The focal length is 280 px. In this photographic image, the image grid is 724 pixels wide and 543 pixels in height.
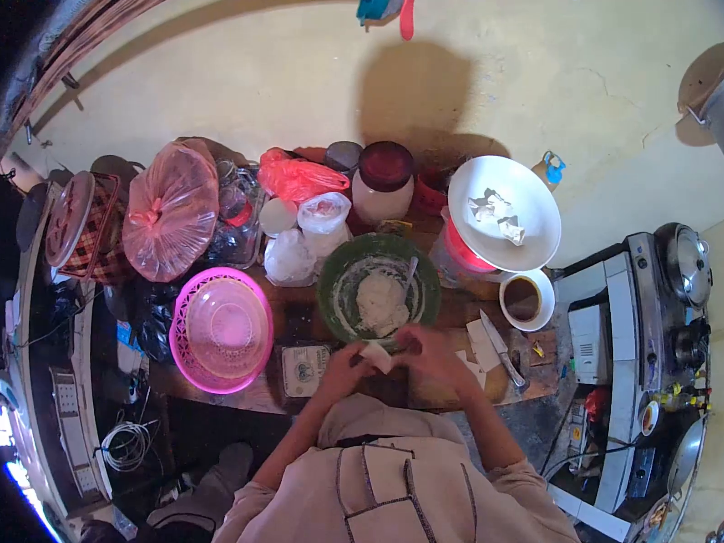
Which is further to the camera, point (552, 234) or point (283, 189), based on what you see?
point (283, 189)

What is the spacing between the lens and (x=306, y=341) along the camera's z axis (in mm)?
589

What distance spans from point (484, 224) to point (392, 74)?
12.61 inches

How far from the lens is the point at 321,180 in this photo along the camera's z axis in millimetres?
531

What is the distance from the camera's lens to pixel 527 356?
565 millimetres

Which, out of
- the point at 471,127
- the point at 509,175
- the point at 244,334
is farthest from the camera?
the point at 244,334

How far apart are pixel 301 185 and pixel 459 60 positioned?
1.237 feet

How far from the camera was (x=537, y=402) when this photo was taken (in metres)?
1.167

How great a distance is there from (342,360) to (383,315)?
7.73 inches

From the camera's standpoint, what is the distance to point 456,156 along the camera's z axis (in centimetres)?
59.3

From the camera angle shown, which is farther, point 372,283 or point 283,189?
point 372,283

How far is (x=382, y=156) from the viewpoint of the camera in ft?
1.661

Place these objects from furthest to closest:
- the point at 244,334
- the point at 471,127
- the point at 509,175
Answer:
the point at 244,334 > the point at 471,127 > the point at 509,175

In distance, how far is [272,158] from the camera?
0.570 metres

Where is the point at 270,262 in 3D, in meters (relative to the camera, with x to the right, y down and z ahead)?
(-0.185, -0.018, 0.543)

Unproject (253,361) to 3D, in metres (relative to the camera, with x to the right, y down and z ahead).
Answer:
(-0.237, 0.189, 0.548)

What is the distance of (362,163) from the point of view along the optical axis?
1.677 feet

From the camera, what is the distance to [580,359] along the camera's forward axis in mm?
1202

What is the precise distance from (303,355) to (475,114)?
609 millimetres

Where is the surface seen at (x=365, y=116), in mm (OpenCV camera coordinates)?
(-1, -329, 532)

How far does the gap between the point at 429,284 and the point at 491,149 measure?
1.172 feet

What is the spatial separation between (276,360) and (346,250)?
27.8cm
